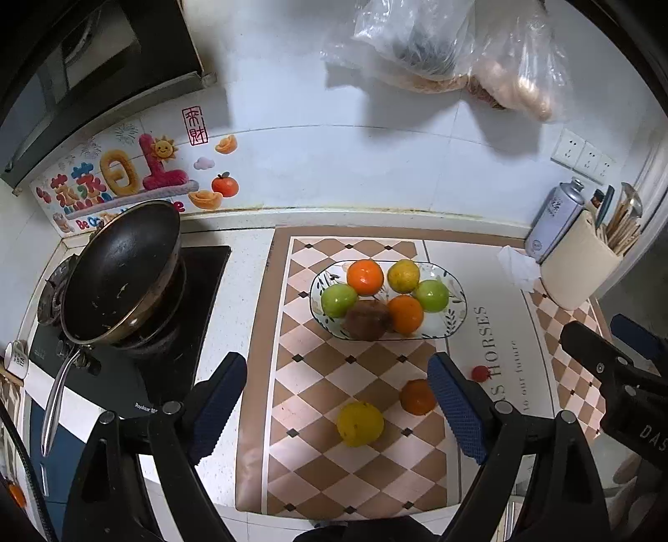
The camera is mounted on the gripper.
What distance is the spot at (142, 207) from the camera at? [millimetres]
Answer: 395 millimetres
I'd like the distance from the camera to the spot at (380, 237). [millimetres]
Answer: 540 millimetres
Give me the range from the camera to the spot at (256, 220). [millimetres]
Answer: 540 millimetres
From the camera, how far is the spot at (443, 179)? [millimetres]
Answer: 458 millimetres
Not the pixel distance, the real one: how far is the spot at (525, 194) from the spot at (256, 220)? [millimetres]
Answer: 634 millimetres
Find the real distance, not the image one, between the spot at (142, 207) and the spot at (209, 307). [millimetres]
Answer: 258 millimetres
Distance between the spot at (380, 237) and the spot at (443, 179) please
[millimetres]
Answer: 186 millimetres
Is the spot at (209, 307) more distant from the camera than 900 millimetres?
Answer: no
